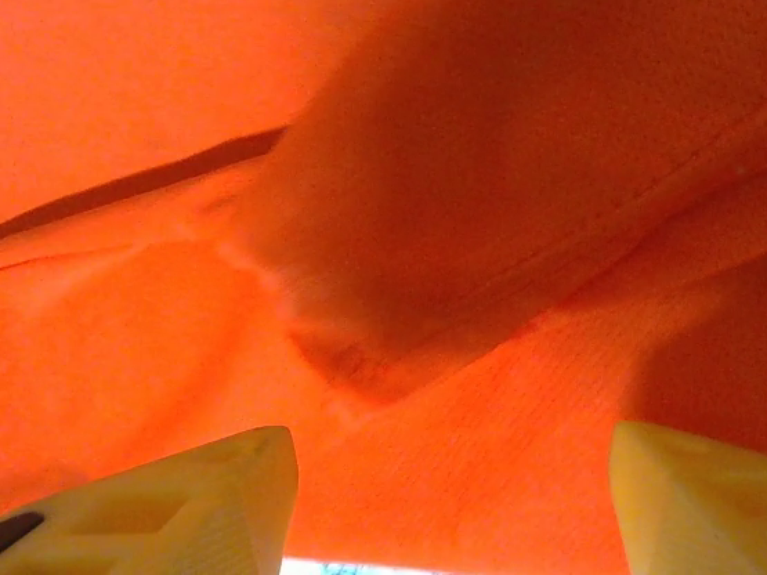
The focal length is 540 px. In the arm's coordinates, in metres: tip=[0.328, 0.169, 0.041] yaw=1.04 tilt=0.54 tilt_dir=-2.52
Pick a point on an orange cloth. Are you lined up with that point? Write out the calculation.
Orange cloth: pixel (695, 73)
Spot straight below the gripper: (509, 384)
Error right in the image ≈ 0.032 m
Error up in the image ≈ 0.063 m
Image right, in the arm's axes = (cos(yaw), sin(yaw)) = (cos(1.04), sin(1.04)) = (0.506, 0.862)
Image up, in the arm's axes = (-sin(yaw), cos(yaw)) = (-0.862, 0.506)
Move = error right * image right + error up * image up = 0.032 * (0.506, 0.862) + 0.063 * (-0.862, 0.506) = (-0.038, 0.059) m
Target = tip + move = (0.328, 0.169) + (-0.038, 0.059) = (0.290, 0.228) m
Distance to move = sqrt((-0.038)^2 + 0.059^2) = 0.070 m
Lined up (within 0.02 m)? 0.070 >= 0.02, so no
